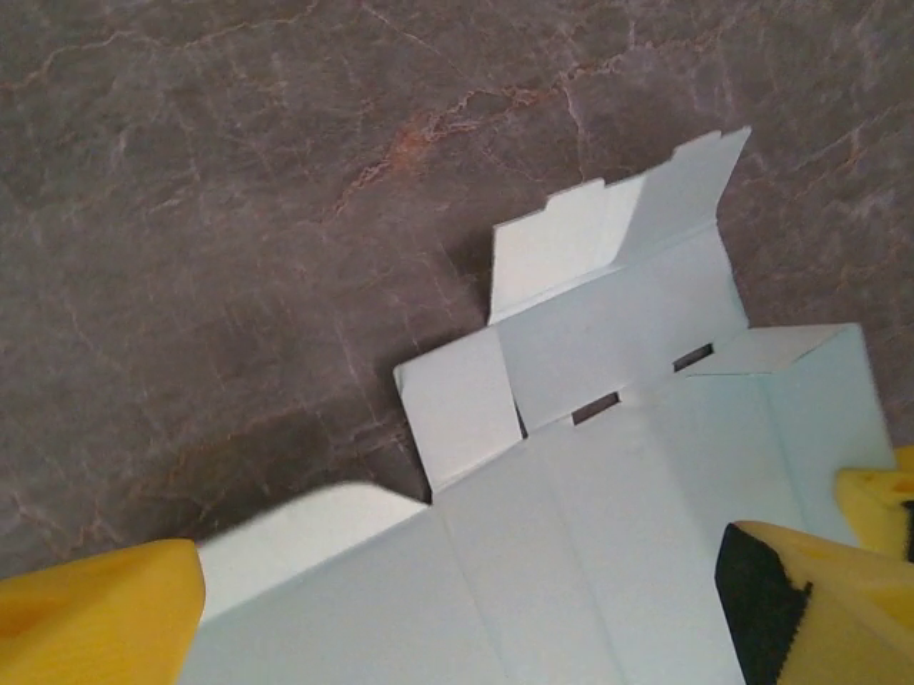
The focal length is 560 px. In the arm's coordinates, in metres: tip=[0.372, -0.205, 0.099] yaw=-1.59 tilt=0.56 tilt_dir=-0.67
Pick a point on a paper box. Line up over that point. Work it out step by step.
Paper box: at (617, 420)
Going straight down, the gripper lands at: (361, 453)
Offset right in the picture ≈ 0.093 m
Offset up in the picture ≈ 0.005 m
Picture right, in the arm's axes = (cos(yaw), sin(yaw)) = (cos(-1.59), sin(-1.59)) = (-0.019, -1.000)
Picture up, in the arm's axes = (-sin(yaw), cos(yaw)) = (1.000, -0.019)
Move = offset right * picture right + offset up * picture up = 0.093 * (-0.019, -1.000) + 0.005 * (1.000, -0.019) = (0.003, -0.093) m
Goal = tip + move = (0.372, -0.205) + (0.003, -0.093) = (0.375, -0.298) m
Length of the move = sqrt(0.003^2 + (-0.093)^2) = 0.093 m
Lined up before moving (within 0.02 m)? 0.093 >= 0.02, so no
